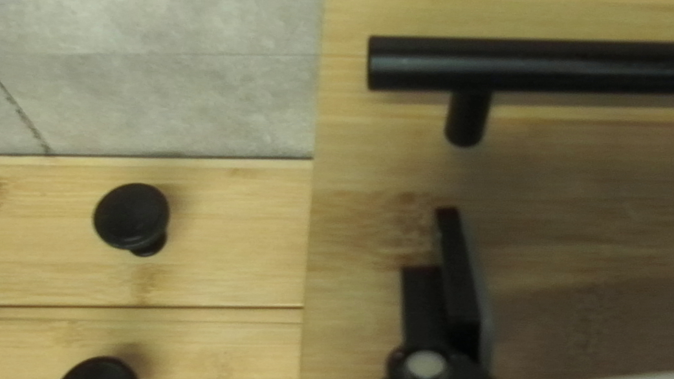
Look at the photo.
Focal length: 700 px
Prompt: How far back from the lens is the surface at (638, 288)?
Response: Approximately 15.5 cm

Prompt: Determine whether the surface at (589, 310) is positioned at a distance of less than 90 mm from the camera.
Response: No

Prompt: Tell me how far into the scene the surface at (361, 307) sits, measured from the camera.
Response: Approximately 15.5 cm

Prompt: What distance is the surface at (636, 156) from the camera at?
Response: Approximately 17.2 cm

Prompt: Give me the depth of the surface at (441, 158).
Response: Approximately 17.4 cm

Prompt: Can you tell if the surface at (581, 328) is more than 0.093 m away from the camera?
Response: Yes

